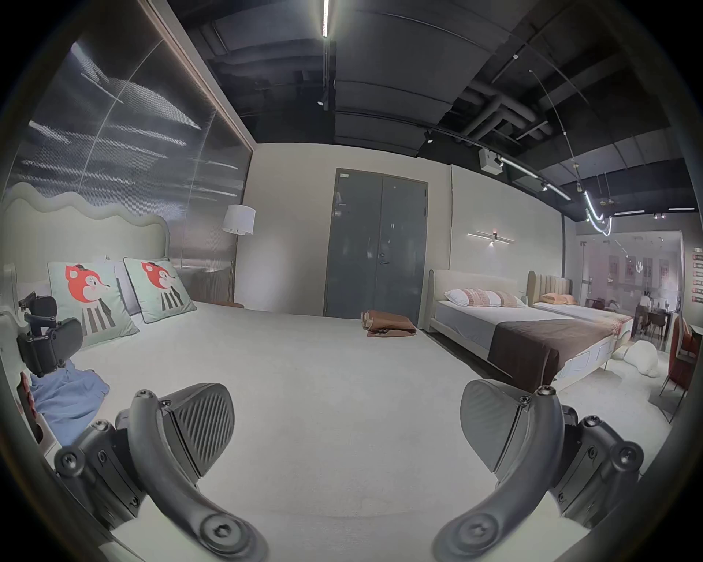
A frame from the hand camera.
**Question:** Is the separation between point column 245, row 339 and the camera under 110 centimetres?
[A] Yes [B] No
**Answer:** [A]

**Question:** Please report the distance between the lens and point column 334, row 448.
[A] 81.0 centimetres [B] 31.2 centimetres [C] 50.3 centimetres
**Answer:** [B]

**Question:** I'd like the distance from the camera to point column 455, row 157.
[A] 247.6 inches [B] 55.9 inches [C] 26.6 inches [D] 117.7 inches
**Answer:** [D]

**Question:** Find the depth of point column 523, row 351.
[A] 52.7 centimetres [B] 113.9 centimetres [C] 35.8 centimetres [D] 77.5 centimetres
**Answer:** [B]

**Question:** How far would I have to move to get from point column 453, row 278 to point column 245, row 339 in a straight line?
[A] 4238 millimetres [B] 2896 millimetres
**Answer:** [B]

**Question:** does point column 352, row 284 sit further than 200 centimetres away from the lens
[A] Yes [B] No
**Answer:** [A]

